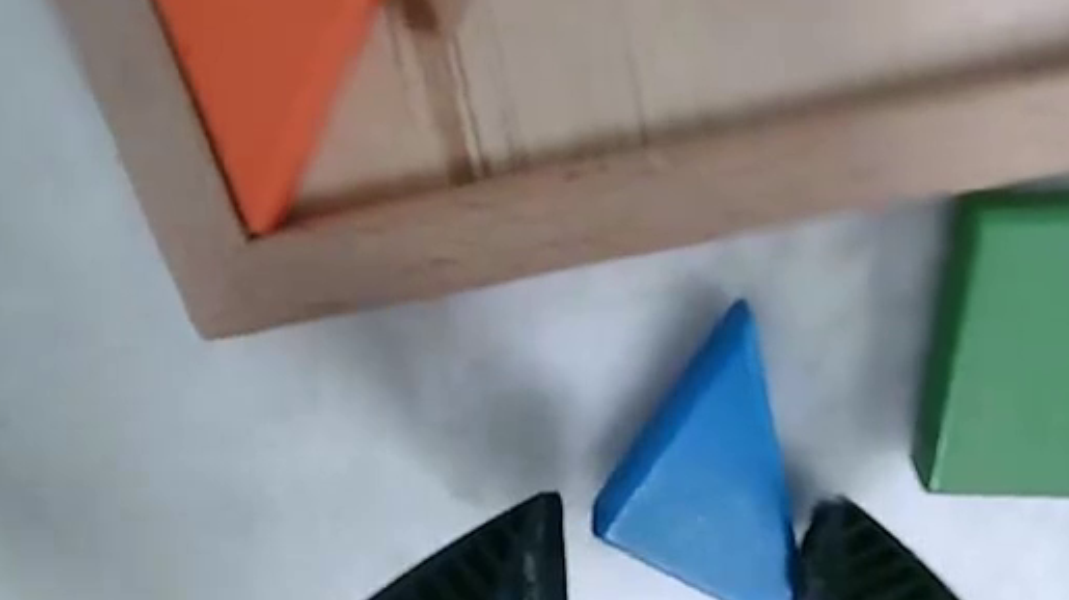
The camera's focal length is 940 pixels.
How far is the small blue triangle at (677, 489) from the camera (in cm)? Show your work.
Physical size ≈ 2.4 cm
Endpoints: (594, 505), (783, 469)
Size in pixels = √((783 − 594)² + (505 − 469)²) = 192 px
Depth = focal length × physical size ÷ size in pixels = 940 × 2.4 ÷ 192 = 11.8 cm
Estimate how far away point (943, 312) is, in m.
0.114
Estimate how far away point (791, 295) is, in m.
0.117
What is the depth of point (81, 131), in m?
0.108
